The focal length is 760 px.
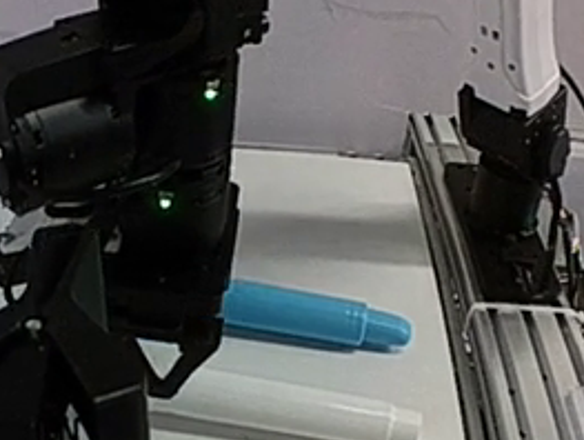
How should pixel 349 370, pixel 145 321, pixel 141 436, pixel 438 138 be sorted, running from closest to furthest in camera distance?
pixel 141 436
pixel 145 321
pixel 349 370
pixel 438 138

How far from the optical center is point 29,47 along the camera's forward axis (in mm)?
290

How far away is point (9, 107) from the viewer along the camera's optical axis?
274mm

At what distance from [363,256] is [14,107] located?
41.6 cm

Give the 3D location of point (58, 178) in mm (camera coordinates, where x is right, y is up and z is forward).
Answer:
(-92, 17, 292)

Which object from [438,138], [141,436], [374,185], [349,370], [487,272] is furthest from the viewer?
[438,138]

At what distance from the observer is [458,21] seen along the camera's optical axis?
76.5 centimetres

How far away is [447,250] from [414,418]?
0.22 meters

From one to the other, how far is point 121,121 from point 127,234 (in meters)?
0.08

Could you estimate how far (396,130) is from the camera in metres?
0.83

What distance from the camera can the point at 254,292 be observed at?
0.55 metres

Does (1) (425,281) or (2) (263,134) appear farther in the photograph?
(2) (263,134)

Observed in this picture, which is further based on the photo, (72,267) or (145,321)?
(145,321)

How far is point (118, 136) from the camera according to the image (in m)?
0.30

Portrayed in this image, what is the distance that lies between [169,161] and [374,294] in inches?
12.18

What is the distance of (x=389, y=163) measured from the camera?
30.86 inches

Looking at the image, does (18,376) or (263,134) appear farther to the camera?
(263,134)

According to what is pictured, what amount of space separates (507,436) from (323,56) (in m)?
0.45

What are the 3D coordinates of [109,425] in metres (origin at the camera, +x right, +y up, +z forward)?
(-0.033, -0.038, 0.133)

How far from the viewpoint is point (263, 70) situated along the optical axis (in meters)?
0.79

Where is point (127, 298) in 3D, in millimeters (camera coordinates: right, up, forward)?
(-81, -39, 363)

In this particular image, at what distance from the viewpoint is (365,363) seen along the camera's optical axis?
1.773ft

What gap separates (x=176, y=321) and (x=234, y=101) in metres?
0.11
